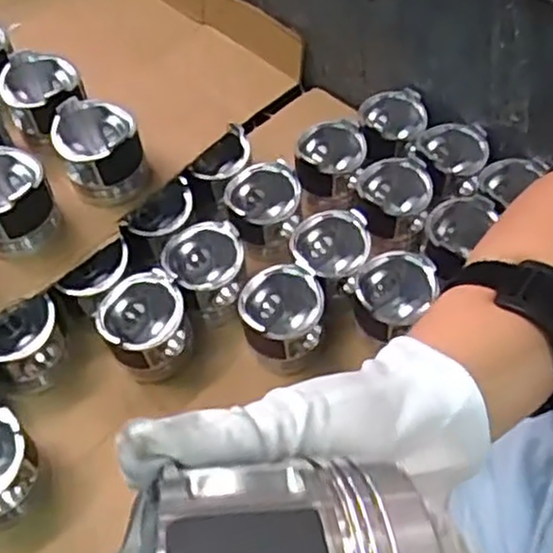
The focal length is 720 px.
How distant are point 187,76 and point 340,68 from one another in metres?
0.229

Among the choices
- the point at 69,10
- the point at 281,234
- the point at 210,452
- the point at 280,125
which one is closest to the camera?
the point at 210,452

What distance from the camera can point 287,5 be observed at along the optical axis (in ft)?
3.068

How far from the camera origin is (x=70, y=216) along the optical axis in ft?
2.533

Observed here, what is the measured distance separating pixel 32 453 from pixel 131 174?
0.943ft

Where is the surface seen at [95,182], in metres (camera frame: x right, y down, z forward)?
(-0.184, -0.097, 0.743)

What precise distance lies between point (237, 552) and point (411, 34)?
0.725 meters

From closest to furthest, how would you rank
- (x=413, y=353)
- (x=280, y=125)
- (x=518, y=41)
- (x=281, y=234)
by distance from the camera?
(x=413, y=353)
(x=518, y=41)
(x=281, y=234)
(x=280, y=125)

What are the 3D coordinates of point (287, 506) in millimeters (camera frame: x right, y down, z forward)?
(3, 64, 210)

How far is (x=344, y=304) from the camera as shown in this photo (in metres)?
0.788

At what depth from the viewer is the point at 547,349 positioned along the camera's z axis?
1.048 feet

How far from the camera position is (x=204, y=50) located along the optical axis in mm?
1074

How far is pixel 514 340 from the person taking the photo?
1.043ft

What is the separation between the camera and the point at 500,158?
84.1 cm

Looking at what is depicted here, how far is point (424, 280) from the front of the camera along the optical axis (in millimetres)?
758

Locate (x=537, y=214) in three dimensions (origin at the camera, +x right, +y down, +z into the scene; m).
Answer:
(0.135, -0.032, 0.367)

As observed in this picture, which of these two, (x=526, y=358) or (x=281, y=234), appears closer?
(x=526, y=358)

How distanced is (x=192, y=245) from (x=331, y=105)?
1.101ft

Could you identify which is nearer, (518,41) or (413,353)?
(413,353)

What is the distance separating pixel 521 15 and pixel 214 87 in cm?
46.9

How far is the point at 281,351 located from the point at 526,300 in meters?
0.428

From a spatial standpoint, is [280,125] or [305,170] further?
[280,125]

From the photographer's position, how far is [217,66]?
3.424 feet
